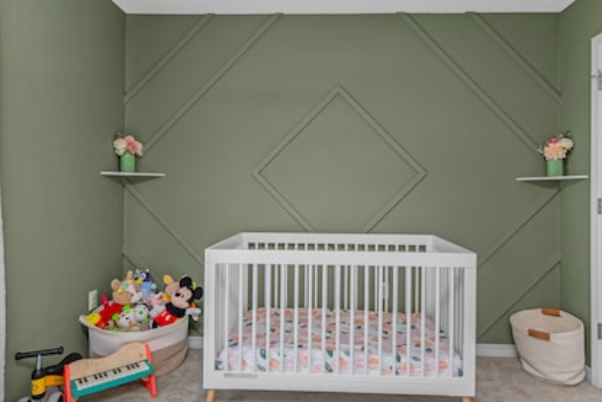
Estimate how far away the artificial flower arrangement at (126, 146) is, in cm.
273.4
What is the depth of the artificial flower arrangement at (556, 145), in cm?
265.2
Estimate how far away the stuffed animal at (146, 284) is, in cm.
268.6
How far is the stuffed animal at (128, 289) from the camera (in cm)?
255.9
